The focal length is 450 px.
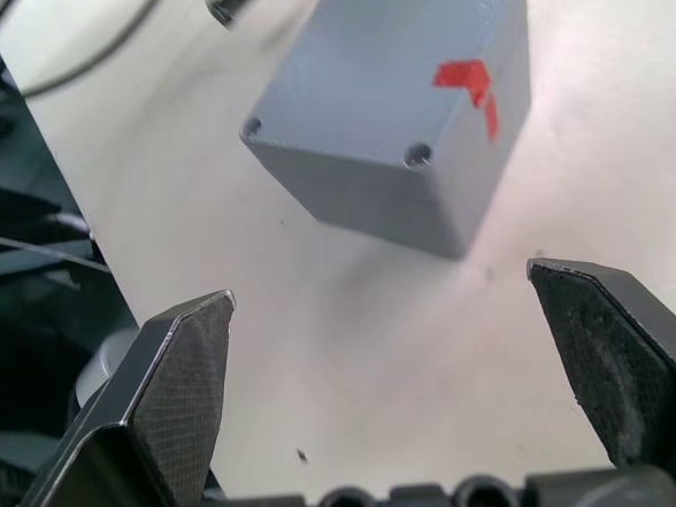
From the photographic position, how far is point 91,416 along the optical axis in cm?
6.1

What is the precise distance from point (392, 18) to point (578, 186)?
3.43 inches

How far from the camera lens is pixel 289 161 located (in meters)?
0.15

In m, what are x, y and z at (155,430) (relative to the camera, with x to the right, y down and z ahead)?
(-0.026, 0.026, 0.065)

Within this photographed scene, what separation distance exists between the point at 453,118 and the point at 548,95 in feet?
0.29

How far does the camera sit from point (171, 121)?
0.920 ft

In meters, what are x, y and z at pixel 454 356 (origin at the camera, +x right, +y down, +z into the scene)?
(0.039, 0.035, 0.151)

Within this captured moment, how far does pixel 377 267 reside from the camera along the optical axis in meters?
0.18

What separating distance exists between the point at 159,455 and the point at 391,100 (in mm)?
101

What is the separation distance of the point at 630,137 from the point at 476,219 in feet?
0.22

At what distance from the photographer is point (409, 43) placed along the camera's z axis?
5.24 inches

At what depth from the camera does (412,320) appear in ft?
0.53

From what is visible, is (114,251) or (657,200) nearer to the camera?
(657,200)

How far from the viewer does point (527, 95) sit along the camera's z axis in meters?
0.17

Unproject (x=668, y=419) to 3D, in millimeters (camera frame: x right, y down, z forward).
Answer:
(45, 23, 60)

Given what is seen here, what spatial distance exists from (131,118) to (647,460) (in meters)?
0.32

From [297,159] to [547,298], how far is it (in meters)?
0.08

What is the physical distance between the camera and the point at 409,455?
5.64 inches

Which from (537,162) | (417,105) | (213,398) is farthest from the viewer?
(537,162)

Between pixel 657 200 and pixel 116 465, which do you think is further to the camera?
pixel 657 200

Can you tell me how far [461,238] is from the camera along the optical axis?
0.15 meters

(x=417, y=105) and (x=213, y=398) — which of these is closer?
(x=213, y=398)

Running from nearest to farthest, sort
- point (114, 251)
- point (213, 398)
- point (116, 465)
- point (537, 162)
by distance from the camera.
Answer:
point (116, 465) → point (213, 398) → point (537, 162) → point (114, 251)
